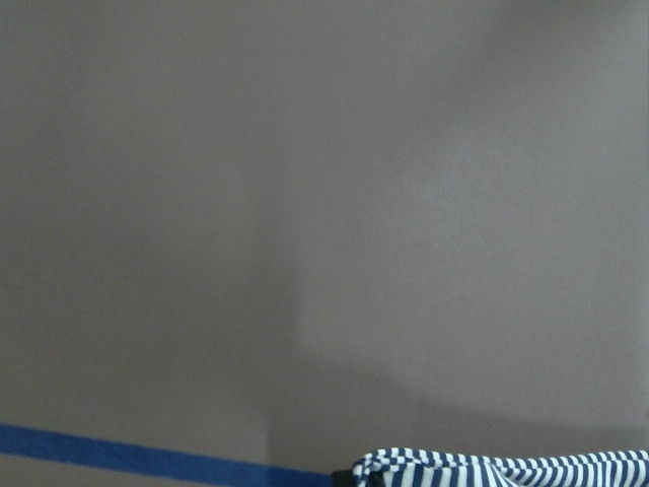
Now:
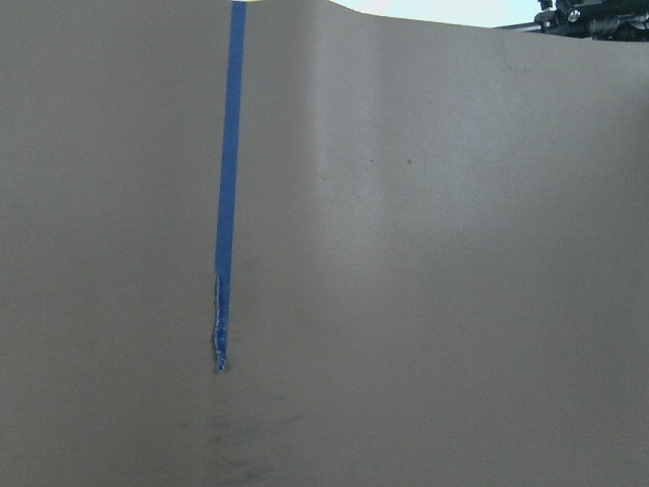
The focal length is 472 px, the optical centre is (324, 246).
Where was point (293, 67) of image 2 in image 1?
out of view
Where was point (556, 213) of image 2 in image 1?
out of view
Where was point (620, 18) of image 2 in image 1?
out of view
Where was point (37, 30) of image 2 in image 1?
out of view
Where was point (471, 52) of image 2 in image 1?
out of view
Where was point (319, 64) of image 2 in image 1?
out of view
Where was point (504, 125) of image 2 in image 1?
out of view
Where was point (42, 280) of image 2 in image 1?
out of view
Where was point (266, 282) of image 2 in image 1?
out of view
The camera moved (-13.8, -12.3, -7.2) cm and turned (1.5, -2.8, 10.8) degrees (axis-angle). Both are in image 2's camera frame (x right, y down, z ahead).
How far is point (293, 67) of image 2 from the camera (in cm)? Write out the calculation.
Same point in image 1: out of view, so can't triangulate
Depth: about 33.1 cm
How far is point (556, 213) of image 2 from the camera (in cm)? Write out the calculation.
Same point in image 1: out of view, so can't triangulate
Depth: about 32.9 cm
